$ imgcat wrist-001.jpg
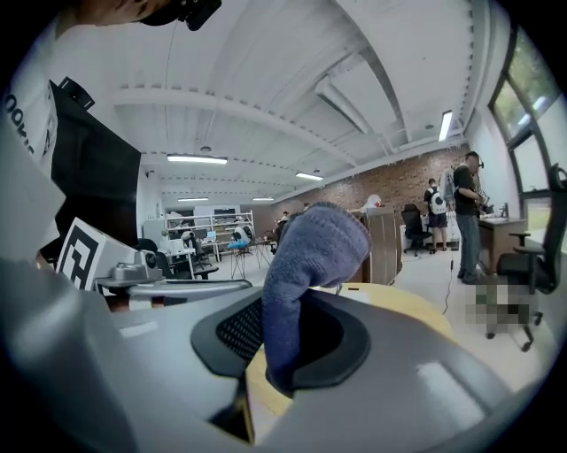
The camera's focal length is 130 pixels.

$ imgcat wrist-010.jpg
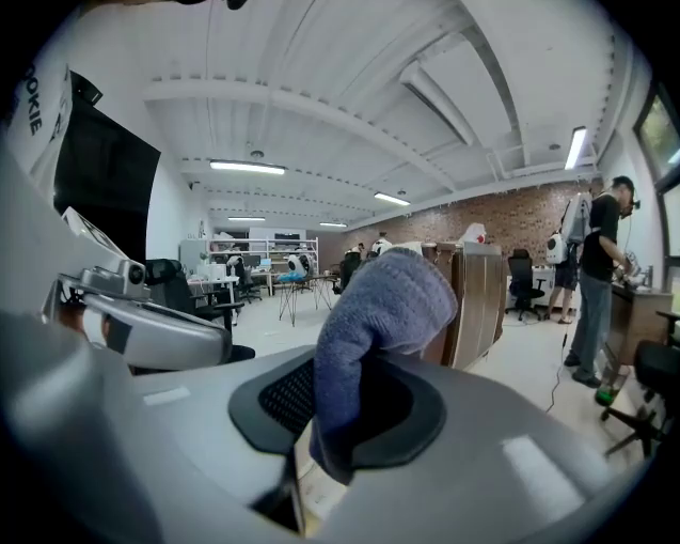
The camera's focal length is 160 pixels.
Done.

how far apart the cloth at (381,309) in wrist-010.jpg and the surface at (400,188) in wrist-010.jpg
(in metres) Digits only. 4.49
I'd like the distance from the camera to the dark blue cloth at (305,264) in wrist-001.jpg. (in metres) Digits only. 0.08
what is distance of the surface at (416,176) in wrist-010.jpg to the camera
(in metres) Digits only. 3.08
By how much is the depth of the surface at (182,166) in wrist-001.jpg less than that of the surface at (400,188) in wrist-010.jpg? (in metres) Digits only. 0.86
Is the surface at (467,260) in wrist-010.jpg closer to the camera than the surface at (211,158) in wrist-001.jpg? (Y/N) Y
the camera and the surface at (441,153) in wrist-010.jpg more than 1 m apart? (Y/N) Y
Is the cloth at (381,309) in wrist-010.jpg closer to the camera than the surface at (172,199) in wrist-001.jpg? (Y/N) Y
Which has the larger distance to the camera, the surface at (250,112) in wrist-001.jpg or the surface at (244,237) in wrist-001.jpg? surface at (244,237) in wrist-001.jpg
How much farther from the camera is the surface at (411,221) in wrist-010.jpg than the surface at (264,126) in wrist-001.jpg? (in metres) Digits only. 2.29
